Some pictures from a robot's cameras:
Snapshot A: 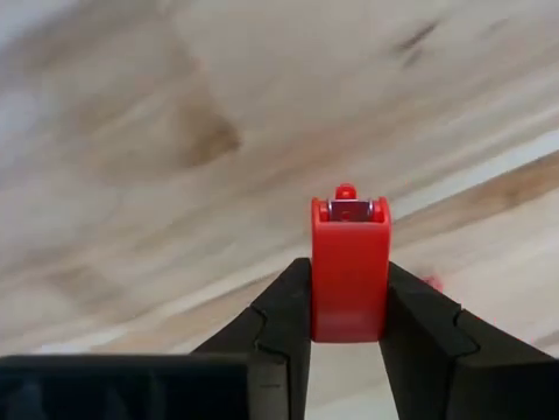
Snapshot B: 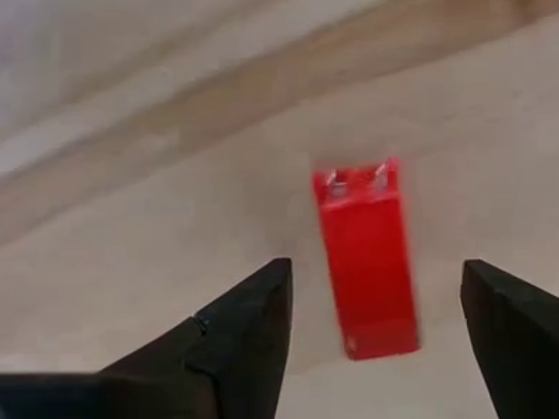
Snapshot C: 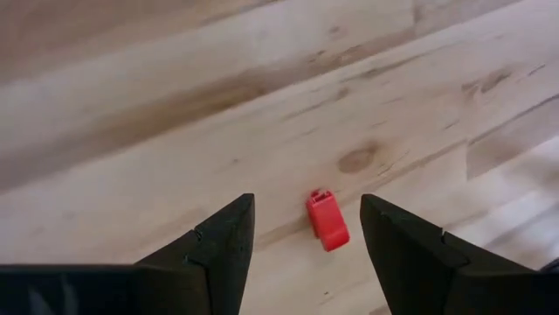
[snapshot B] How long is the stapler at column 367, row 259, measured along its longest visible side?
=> roughly 1.7 inches
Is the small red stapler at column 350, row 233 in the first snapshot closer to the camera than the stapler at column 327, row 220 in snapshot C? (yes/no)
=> yes
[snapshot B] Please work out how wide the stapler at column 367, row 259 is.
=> roughly 0.7 inches
